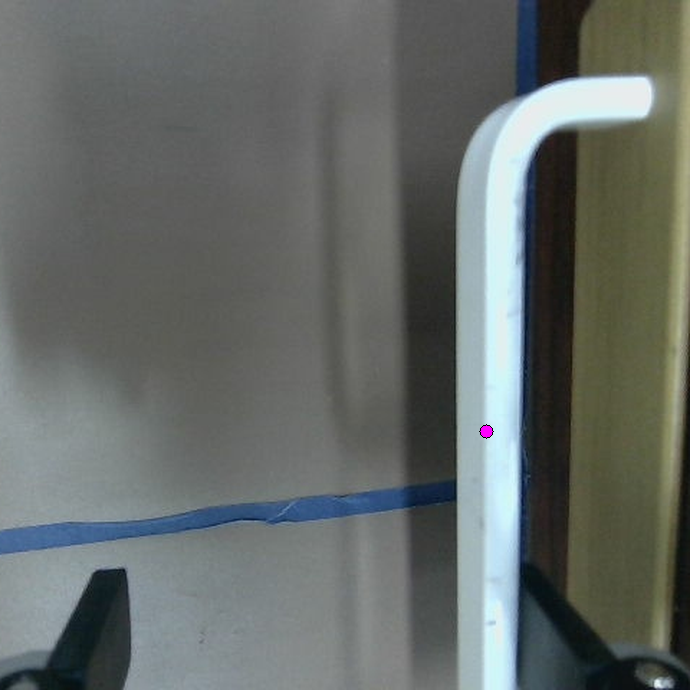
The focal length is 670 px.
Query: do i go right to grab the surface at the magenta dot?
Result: Yep
